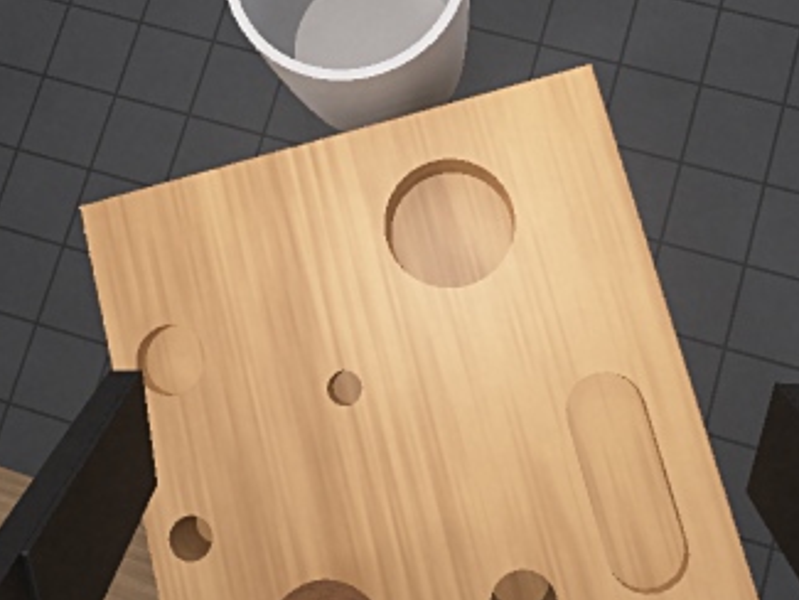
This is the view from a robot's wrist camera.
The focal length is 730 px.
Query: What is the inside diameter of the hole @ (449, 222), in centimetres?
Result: 4.2 centimeters
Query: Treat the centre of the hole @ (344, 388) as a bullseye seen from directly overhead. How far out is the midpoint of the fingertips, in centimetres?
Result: 3.9 centimeters
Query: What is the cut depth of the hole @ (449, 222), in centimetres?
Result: 2.0 centimeters
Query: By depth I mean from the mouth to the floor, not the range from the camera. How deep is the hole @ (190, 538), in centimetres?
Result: 2.2 centimeters
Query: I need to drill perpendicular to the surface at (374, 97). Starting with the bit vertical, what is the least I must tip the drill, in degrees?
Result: 89 deg
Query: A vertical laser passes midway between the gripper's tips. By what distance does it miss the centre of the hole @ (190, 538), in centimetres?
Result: 9.8 centimeters
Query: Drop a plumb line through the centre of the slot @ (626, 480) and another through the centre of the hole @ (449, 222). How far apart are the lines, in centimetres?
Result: 9.6 centimeters
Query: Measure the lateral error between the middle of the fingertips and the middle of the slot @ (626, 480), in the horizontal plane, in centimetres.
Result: 5.4 centimeters
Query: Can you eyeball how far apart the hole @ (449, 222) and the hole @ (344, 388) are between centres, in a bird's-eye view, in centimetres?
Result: 6.2 centimeters
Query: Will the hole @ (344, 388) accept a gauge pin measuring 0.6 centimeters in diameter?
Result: yes
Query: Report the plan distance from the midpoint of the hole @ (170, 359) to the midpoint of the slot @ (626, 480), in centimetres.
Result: 14.7 centimeters
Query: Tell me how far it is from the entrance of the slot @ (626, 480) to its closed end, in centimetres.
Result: 0.5 centimeters
